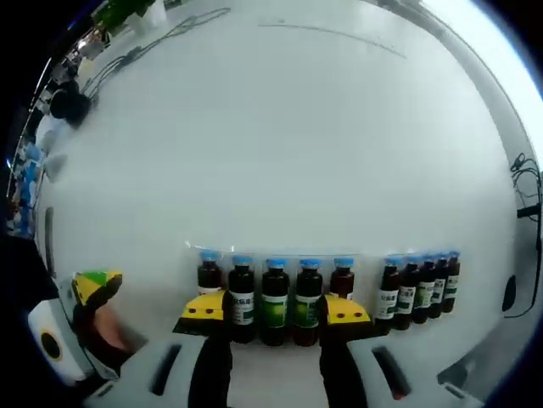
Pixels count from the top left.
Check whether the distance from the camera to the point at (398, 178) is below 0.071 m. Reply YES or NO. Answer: NO
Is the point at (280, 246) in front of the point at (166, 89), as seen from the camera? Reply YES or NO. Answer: YES
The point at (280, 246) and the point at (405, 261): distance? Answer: 0.113 m
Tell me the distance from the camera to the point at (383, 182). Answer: 0.144 m
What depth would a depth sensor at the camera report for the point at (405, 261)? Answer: 0.127 m
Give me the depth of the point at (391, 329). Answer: 0.117 m
